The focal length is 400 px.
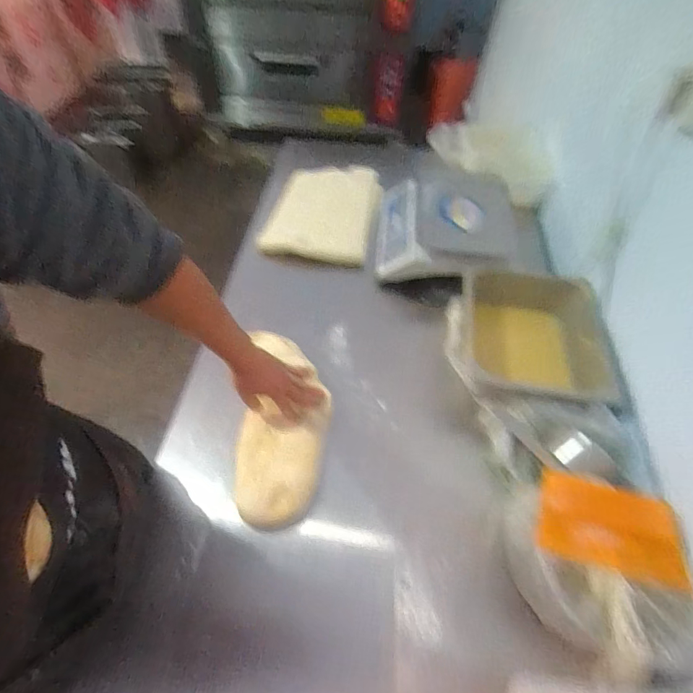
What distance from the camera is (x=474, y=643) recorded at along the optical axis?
0.570 m

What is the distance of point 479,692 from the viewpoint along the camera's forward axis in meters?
0.532

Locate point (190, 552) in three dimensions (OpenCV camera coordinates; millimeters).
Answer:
(-253, 334, 611)

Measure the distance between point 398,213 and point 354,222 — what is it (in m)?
0.124

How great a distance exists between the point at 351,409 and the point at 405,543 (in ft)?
0.871

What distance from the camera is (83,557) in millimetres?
381

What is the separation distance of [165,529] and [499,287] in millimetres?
856

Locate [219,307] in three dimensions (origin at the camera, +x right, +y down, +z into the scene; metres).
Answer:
(-0.181, -0.054, 0.558)

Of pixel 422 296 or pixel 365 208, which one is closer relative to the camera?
pixel 422 296

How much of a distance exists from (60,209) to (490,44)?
2.777 meters

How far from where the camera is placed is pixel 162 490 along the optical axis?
0.639m

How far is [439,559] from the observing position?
652 millimetres

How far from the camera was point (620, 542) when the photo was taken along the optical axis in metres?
0.545

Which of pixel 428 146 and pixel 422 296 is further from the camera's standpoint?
pixel 428 146

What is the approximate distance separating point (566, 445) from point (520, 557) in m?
0.211

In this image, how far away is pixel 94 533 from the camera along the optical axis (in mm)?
399

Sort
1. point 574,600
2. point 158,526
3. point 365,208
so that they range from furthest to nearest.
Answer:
1. point 365,208
2. point 158,526
3. point 574,600

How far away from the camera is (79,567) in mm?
377

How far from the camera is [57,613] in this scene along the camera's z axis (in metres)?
0.360

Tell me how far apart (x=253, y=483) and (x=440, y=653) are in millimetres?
378

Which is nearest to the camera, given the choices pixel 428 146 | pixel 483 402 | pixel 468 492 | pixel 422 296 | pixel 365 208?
pixel 468 492

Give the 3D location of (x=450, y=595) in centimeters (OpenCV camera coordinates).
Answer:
(16.3, 39.4, 61.8)
